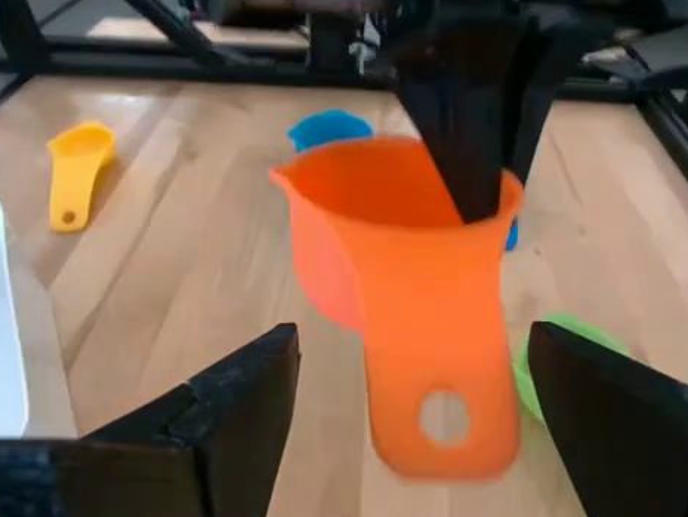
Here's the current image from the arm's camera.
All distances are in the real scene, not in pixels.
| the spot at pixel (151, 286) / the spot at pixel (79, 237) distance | 89 millimetres |
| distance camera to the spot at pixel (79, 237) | 393 millimetres |
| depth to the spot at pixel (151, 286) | 356 millimetres |
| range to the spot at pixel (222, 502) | 66 millimetres |
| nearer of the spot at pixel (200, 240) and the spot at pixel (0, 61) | The spot at pixel (200, 240) |
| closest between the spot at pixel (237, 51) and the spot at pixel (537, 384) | The spot at pixel (537, 384) |
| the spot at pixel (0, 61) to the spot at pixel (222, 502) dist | 679 millimetres |
